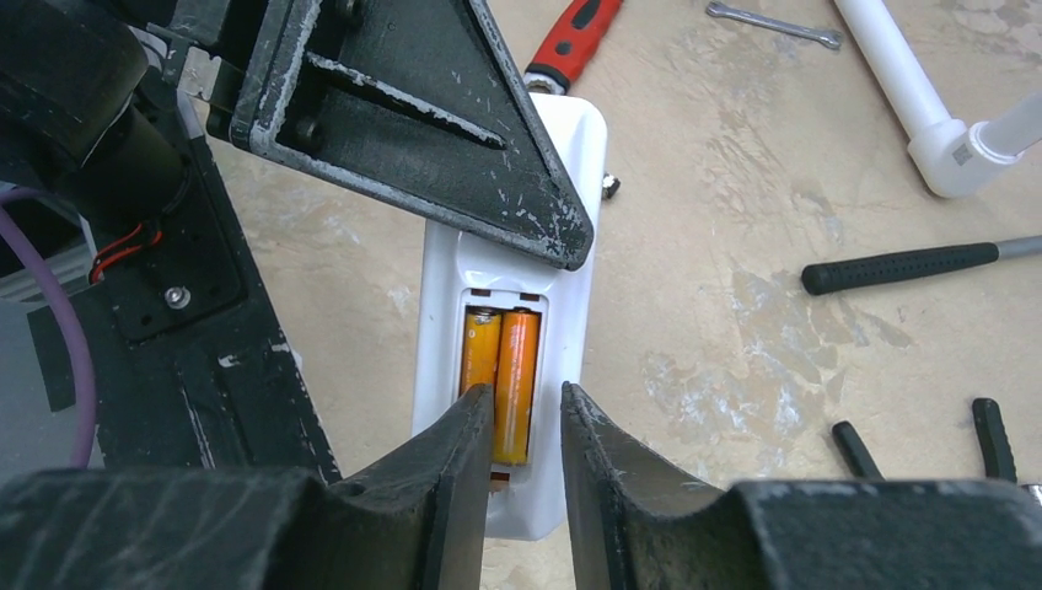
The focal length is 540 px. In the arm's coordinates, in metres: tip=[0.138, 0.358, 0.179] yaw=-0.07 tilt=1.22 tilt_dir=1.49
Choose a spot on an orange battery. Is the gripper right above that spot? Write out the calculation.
Orange battery: at (519, 341)
Going straight down, the gripper lands at: (524, 397)
Gap right in the picture ≈ -0.002 m
Gap up in the picture ≈ 0.014 m
Picture right, in the arm's axes = (cos(yaw), sin(yaw)) = (cos(-0.07), sin(-0.07)) = (0.998, -0.070)
Picture up, in the arm's axes = (-sin(yaw), cos(yaw)) = (0.070, 0.998)
Move = gap right × picture right + gap up × picture up = -0.002 × (0.998, -0.070) + 0.014 × (0.070, 0.998) = (-0.001, 0.014) m
New position = tip + move = (0.138, 0.358) + (-0.001, 0.014) = (0.137, 0.372) m
Distance to move = √((-0.001)² + 0.014²) = 0.014 m
Lined up (within 0.02 m)? 0.014 < 0.02, so yes
